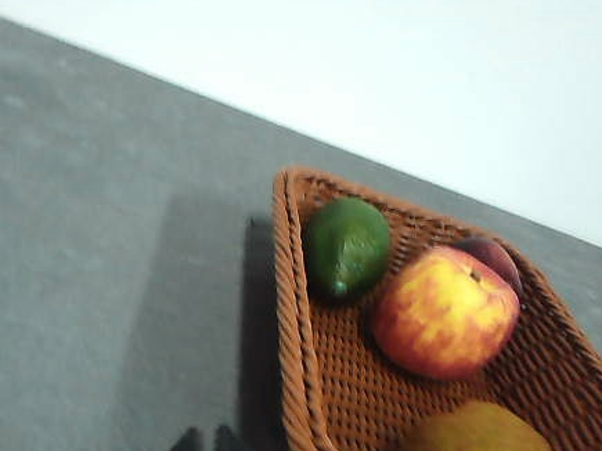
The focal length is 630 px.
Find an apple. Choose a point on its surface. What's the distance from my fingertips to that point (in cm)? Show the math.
Where the fingertips would meet: pixel (214, 445), depth ≈ 12.3 cm
Apple: pixel (443, 317), depth ≈ 33.0 cm
Forward = object depth − fingertip depth = 33.0 − 12.3 = 20.7 cm
Right of the fingertips ≈ 12.2 cm
Down from the fingertips ≈ -1.7 cm
Distance = √(forward² + right² + down²) = √(20.7² + 12.2² + (-1.7)²) = 24.1 cm
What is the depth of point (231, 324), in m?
0.36
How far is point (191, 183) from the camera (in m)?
0.50
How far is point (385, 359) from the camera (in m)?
0.37
